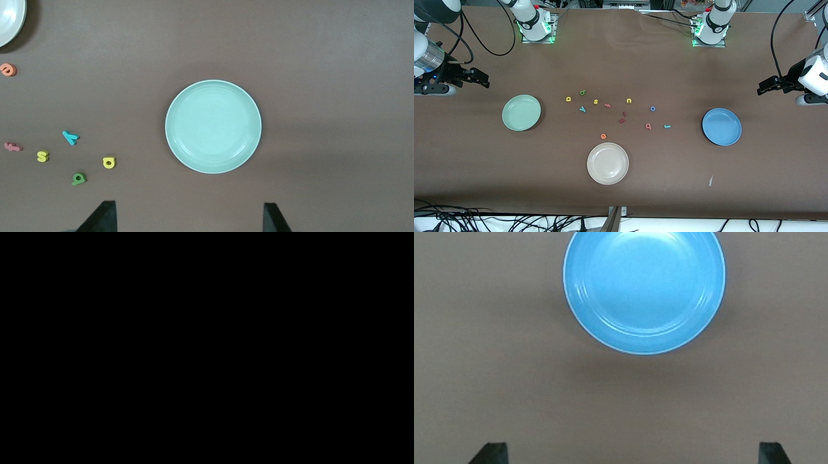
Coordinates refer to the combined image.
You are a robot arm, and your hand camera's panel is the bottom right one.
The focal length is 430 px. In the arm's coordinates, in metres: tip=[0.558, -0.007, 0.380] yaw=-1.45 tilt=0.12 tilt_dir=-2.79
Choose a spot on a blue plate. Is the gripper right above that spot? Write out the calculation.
Blue plate: pixel (643, 274)
Where the gripper would land: (645, 280)
Gap right in the picture ≈ -0.002 m
Gap up in the picture ≈ 0.008 m
Picture right, in the arm's axes = (cos(yaw), sin(yaw)) = (cos(-1.45), sin(-1.45)) = (0.121, -0.993)
Picture up, in the arm's axes = (-sin(yaw), cos(yaw)) = (0.993, 0.121)
Move = gap right * picture right + gap up * picture up = -0.002 * (0.121, -0.993) + 0.008 * (0.993, 0.121) = (0.008, 0.003) m
Goal = tip + move = (0.558, -0.007) + (0.008, 0.003) = (0.566, -0.004) m
Length of the move = sqrt(0.008^2 + 0.003^2) = 0.009 m
Lined up (within 0.02 m)? 0.009 < 0.02, so yes
